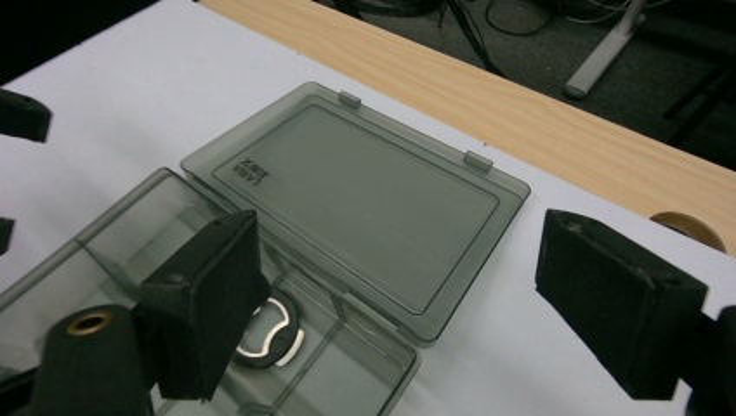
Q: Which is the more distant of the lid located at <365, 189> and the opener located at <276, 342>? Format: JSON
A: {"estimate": "lid"}
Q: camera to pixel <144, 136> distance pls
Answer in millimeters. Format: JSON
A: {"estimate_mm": 314}
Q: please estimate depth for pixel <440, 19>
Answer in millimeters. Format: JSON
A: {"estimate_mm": 1421}
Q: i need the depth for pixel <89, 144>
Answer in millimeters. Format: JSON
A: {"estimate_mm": 311}
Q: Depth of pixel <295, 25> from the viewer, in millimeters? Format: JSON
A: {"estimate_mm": 421}
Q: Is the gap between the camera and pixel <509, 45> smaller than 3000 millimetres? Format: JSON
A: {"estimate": true}
